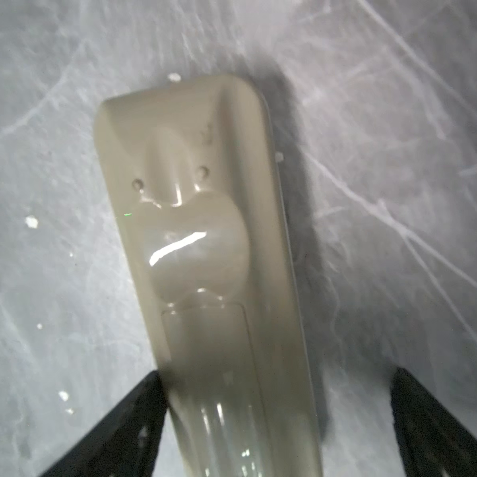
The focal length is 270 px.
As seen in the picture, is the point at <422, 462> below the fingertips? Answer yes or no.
Yes.

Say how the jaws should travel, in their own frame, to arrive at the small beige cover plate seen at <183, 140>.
Left: 22 mm, then up: 76 mm, then forward: 7 mm.

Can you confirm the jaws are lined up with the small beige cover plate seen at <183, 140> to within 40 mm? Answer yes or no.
No.

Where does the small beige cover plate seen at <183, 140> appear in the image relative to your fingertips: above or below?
Above.

